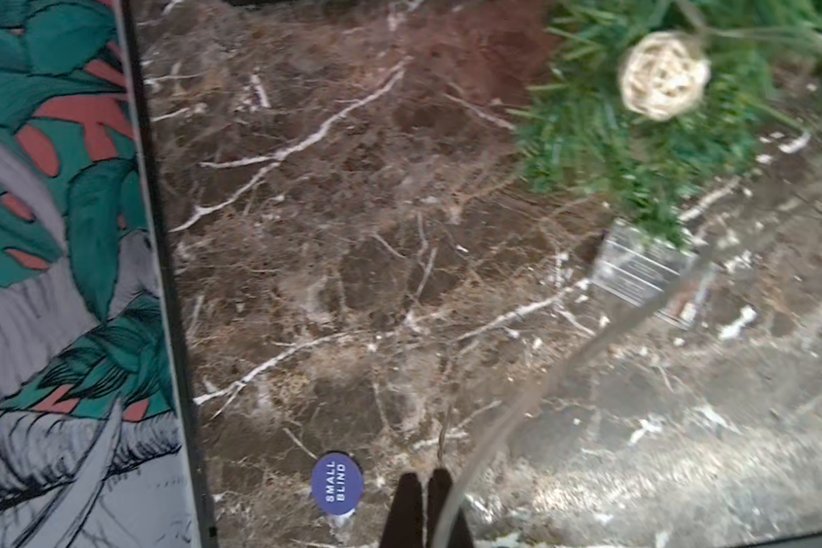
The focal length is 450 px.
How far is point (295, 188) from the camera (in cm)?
43.4
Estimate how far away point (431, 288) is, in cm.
39.1
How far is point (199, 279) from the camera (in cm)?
44.6
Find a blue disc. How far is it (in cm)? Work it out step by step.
Location: (336, 484)
Edge pixels: (310, 484), (363, 484)
Span in pixels = 363 - 310 = 53 px
Real span ~ 4.8 cm
Distance from the camera = focal length * real span / span in pixels = 450 * 4.8 / 53 = 40.8 cm
